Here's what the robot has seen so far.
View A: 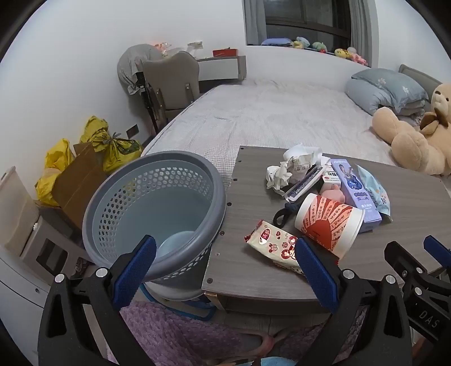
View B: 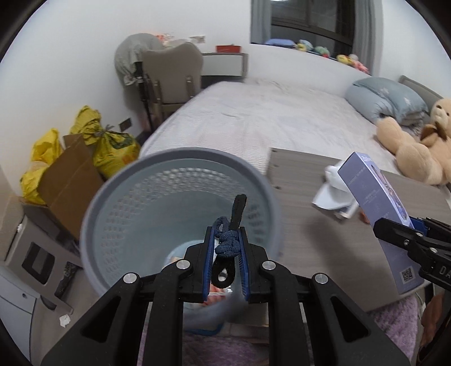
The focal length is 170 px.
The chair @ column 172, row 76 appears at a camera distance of 101 cm.
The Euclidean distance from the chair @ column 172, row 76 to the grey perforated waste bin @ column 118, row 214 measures 116 cm.
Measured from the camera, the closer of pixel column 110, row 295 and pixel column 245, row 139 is pixel column 110, row 295.
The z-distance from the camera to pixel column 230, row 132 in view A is 64 cm.
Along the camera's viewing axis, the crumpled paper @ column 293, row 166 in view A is 24 cm out.
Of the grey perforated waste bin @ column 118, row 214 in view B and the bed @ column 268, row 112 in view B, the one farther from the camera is the bed.
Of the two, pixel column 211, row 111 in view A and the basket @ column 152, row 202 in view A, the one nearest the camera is the basket @ column 152, row 202 in view A.
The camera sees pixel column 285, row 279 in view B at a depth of 6 cm.
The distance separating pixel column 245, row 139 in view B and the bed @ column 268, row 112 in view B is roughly 30 cm.
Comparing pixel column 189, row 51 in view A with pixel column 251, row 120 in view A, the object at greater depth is pixel column 189, row 51 in view A.
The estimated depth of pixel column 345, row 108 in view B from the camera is 104 cm.
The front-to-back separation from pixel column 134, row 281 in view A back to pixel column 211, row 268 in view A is 13 cm.
